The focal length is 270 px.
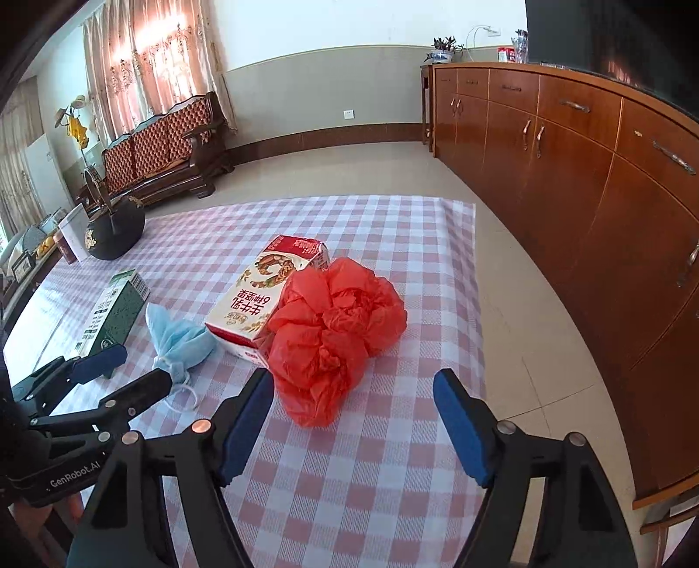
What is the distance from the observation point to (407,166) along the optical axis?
1685 millimetres

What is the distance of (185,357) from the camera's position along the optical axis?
6.64 inches

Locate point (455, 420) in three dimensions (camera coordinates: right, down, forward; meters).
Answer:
(0.037, 0.043, 0.085)

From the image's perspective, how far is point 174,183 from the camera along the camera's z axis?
5.264ft

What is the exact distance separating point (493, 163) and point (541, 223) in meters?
0.438

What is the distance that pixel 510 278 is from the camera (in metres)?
0.852

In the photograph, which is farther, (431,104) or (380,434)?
(431,104)

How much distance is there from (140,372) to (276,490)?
0.566 ft

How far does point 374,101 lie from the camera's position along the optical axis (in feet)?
6.132

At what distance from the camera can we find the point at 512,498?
44mm

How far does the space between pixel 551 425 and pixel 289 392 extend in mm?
697

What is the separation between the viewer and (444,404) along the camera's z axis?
9.8cm

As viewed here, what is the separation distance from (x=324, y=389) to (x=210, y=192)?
2.139 m

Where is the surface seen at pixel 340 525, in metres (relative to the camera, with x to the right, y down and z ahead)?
(-0.006, 0.120, 0.106)

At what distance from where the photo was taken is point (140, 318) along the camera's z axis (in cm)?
23.7

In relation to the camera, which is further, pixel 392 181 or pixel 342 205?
pixel 392 181

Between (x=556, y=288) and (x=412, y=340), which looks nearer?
(x=412, y=340)

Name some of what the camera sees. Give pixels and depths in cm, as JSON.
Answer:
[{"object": "crumpled red bag", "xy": [336, 328], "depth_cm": 14.0}]
